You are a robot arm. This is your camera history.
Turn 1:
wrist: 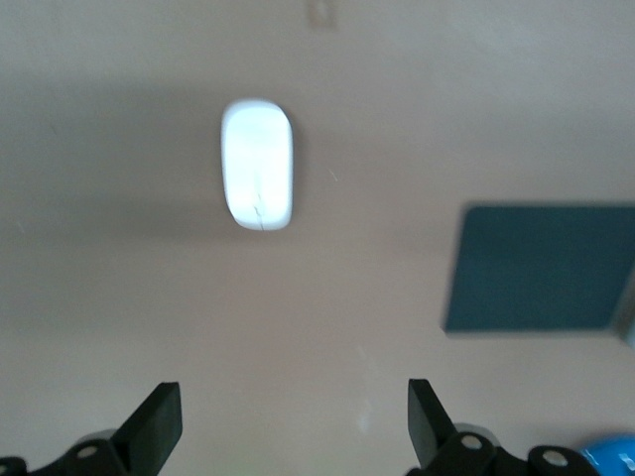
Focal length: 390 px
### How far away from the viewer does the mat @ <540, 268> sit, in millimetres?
414 mm or so.

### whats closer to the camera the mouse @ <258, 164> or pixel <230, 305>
That's the mouse @ <258, 164>.

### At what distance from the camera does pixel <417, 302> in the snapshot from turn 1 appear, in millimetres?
Looks like 428 mm.

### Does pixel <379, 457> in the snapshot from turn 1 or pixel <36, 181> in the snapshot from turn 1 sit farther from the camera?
It's pixel <379, 457> in the snapshot from turn 1.

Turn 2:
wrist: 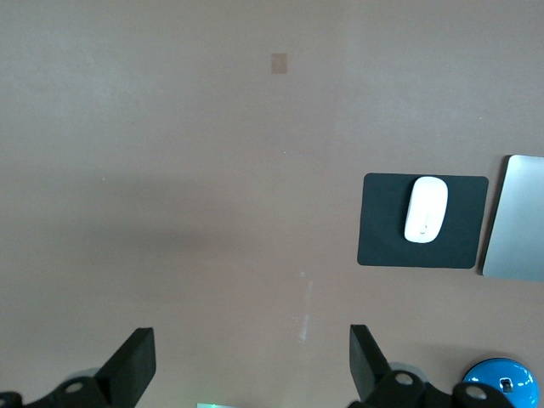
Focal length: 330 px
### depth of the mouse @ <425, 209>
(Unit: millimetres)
537 mm, roughly.

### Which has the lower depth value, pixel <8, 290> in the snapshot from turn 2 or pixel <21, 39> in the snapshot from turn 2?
pixel <21, 39> in the snapshot from turn 2

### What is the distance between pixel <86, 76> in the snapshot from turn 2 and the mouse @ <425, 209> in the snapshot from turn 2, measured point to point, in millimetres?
Estimated: 585 mm.

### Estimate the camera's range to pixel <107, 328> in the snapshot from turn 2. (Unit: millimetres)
It's 614 mm away.

